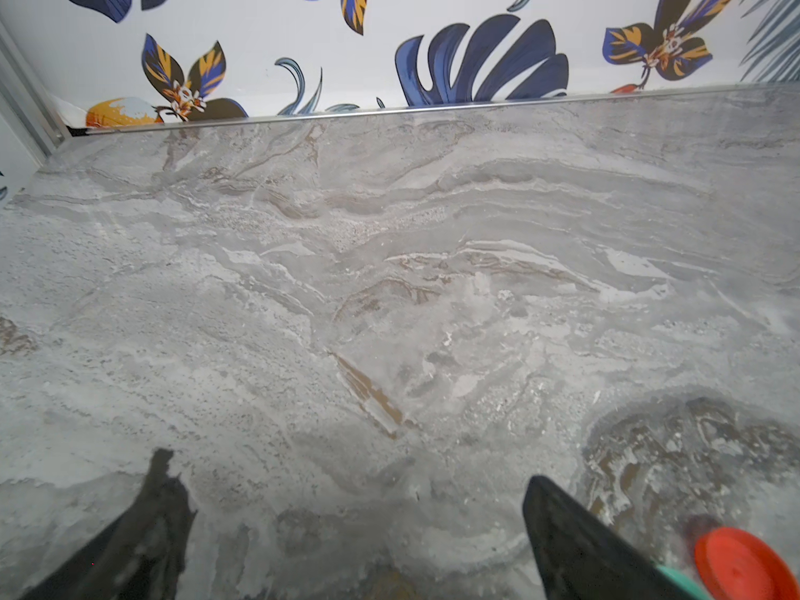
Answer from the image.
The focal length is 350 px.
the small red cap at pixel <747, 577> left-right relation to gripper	right
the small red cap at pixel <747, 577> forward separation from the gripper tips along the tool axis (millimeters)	7
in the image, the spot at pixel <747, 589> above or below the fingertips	below
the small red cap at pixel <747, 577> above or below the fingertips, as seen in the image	below
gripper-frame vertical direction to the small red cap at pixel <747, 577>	down
